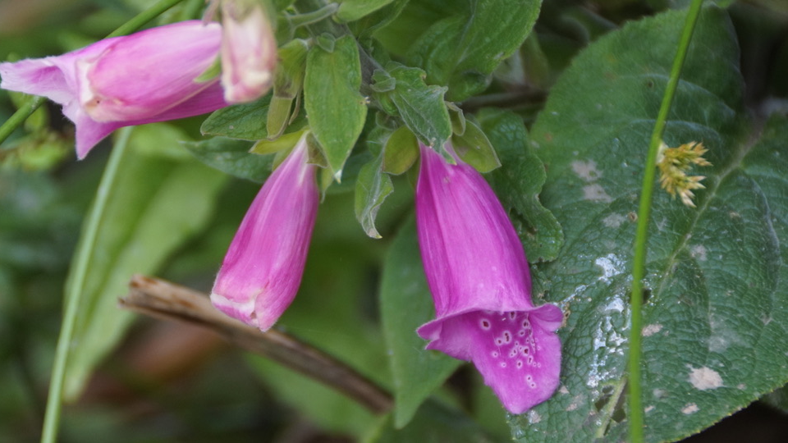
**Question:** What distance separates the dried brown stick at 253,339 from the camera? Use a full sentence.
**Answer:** The estimated depth of the dried brown stick at 253,339 from the camera is 264 mm.

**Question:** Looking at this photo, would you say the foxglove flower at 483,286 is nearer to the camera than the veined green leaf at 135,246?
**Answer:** yes

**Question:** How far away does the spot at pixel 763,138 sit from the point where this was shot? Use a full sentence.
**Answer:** From where the picture was taken, the spot at pixel 763,138 is about 227 mm away.

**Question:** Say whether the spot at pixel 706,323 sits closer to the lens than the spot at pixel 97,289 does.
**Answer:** yes

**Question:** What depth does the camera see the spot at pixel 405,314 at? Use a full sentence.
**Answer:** The spot at pixel 405,314 sits 229 mm from the camera.

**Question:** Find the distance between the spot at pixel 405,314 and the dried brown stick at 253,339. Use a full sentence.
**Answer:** The actual distance between the spot at pixel 405,314 and the dried brown stick at 253,339 is close to 48 mm.

